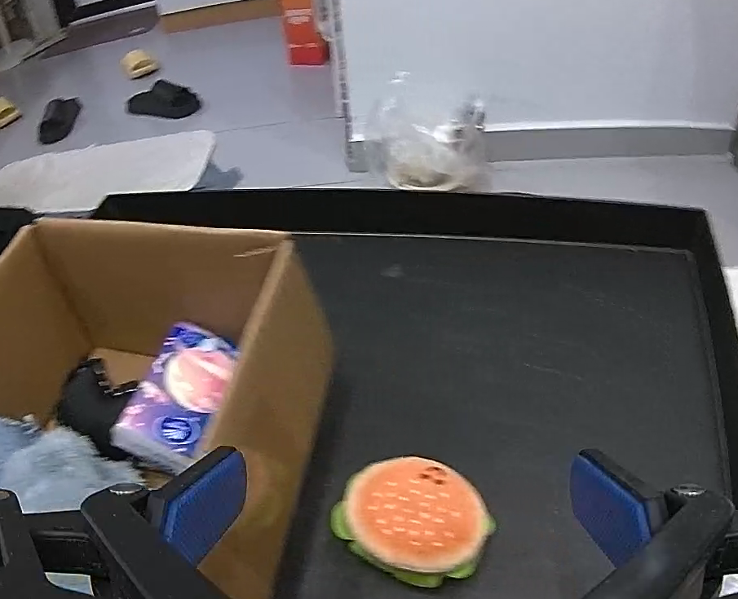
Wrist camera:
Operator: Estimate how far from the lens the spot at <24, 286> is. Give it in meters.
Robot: I'd estimate 0.269 m.
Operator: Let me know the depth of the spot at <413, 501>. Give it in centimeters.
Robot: Roughly 22.4 cm.
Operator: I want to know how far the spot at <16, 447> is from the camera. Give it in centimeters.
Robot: The camera is 23.7 cm from the spot at <16, 447>.
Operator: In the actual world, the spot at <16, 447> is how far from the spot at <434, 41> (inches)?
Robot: They're about 41.4 in apart.
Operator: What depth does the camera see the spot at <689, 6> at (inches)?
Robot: Around 39.4 in.
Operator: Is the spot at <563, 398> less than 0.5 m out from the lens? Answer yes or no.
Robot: yes
